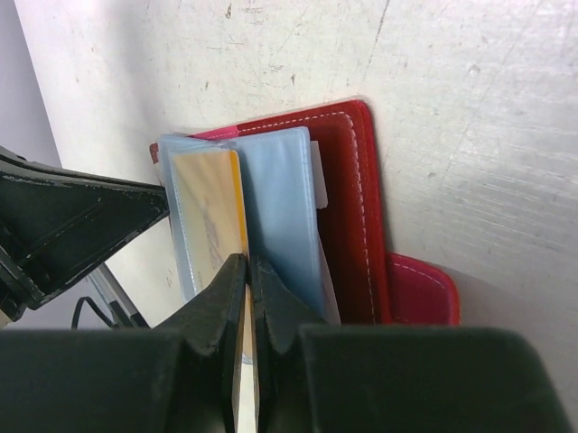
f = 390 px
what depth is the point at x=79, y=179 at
Around 18.6 centimetres.
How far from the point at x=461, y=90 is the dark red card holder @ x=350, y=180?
Somewhere around 3.6 centimetres.
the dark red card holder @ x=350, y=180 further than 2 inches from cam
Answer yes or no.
Yes.
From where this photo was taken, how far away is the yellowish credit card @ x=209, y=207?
Close to 16.7 centimetres.
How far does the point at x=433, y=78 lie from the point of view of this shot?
8.7 centimetres.
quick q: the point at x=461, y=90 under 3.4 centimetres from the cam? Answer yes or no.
No.
